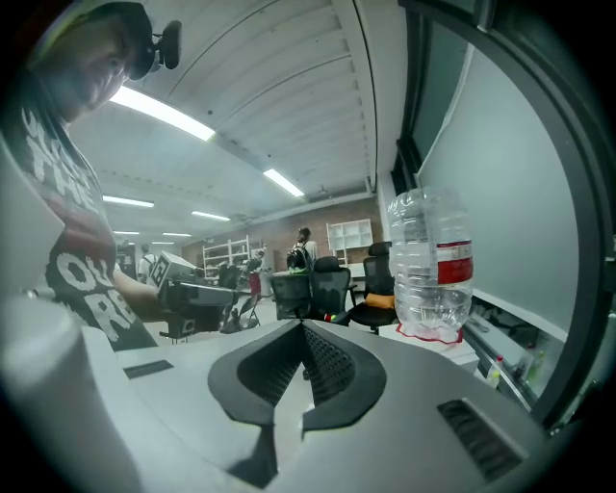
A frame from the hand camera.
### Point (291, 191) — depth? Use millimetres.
2777 millimetres.

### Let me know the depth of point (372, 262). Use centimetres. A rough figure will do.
178 centimetres.

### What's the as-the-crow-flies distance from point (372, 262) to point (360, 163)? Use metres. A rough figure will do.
1.98 metres.

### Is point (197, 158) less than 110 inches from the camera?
Yes.

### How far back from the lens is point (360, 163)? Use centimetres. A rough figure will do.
251 centimetres.

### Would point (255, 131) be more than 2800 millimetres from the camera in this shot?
No.

